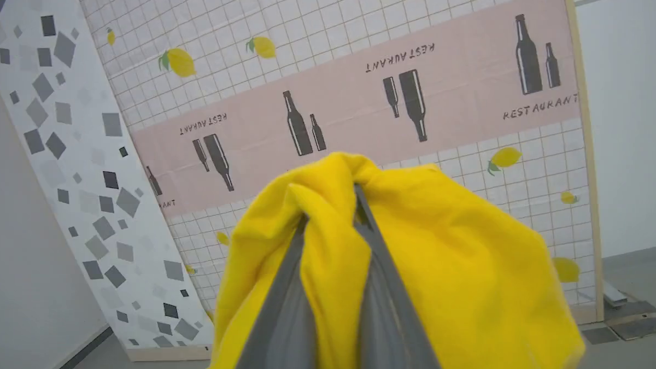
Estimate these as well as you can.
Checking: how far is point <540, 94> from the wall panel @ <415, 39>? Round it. 33 centimetres
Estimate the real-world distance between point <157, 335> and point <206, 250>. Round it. 51 centimetres
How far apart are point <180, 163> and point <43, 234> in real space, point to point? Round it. 106 centimetres
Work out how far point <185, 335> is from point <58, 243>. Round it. 89 centimetres
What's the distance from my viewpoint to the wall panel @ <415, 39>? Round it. 62 centimetres
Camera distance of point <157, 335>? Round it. 109 centimetres
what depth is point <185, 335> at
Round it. 105 centimetres
